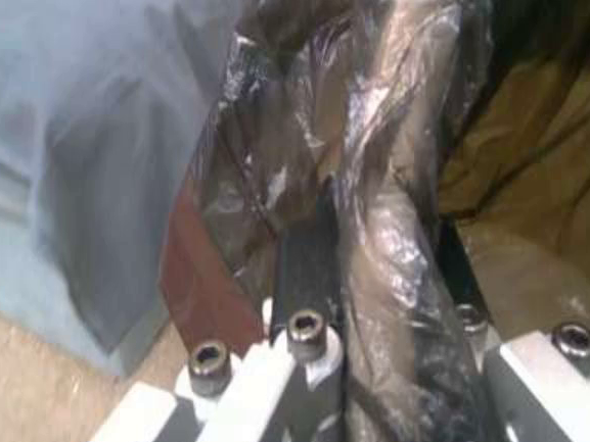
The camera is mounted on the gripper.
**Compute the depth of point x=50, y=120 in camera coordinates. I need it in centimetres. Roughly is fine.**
33 cm

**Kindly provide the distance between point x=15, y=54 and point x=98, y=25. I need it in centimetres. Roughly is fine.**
6 cm

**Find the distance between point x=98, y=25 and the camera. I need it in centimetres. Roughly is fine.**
37 cm

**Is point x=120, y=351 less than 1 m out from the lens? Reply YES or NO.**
YES

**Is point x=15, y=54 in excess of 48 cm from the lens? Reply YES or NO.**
NO

